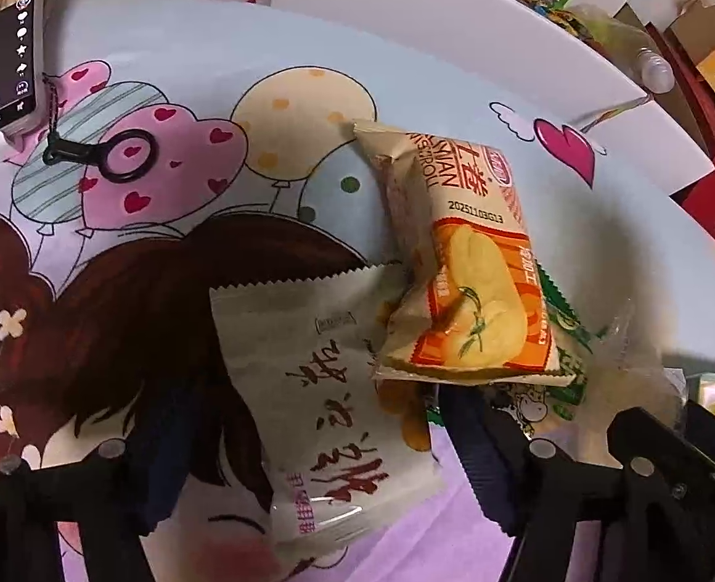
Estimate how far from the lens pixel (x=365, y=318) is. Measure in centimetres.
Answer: ~11.8 centimetres
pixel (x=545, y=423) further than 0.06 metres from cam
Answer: yes
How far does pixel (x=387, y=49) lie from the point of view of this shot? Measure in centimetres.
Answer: ~17.2 centimetres
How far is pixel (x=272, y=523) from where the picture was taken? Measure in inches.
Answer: ~3.8 inches
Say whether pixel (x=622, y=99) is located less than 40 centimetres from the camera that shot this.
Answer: yes
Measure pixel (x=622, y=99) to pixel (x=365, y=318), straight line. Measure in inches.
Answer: ~10.2 inches
